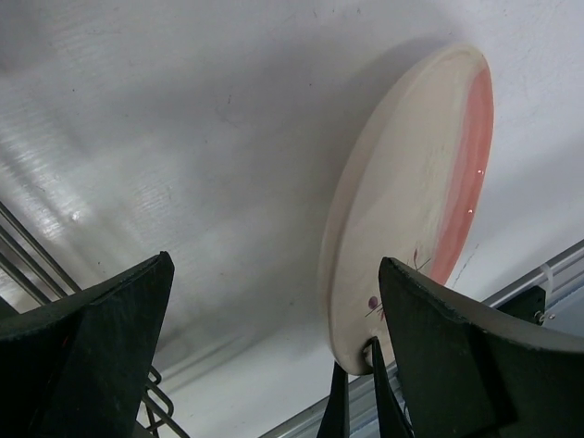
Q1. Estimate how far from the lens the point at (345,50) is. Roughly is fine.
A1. Approximately 22 cm

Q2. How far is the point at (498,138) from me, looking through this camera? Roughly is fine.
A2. Approximately 30 cm

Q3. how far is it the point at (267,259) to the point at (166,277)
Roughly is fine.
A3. Approximately 13 cm

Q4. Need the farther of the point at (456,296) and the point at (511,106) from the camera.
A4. The point at (511,106)

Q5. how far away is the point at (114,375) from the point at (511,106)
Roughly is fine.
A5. Approximately 33 cm

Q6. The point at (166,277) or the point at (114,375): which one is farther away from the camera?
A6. The point at (166,277)

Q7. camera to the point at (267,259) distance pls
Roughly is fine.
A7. Approximately 27 cm

